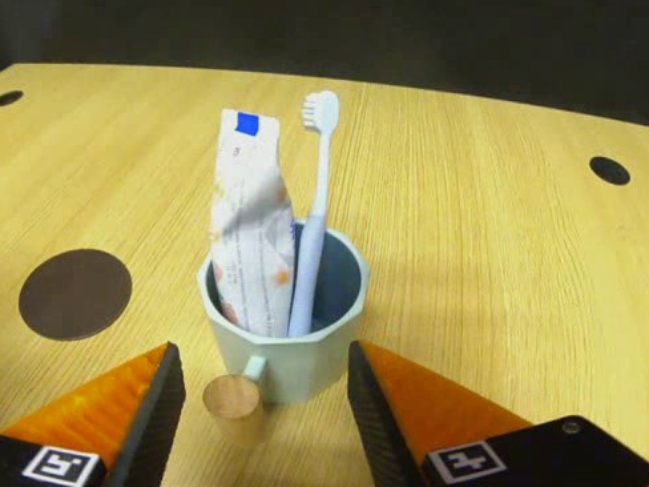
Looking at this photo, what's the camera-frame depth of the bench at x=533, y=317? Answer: 26.3 centimeters
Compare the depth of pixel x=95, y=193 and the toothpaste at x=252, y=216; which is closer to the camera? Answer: the toothpaste at x=252, y=216
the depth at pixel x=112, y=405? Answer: 10.5 centimeters
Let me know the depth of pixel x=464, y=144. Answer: 40.9 centimeters
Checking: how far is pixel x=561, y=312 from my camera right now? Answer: 26.5 centimeters
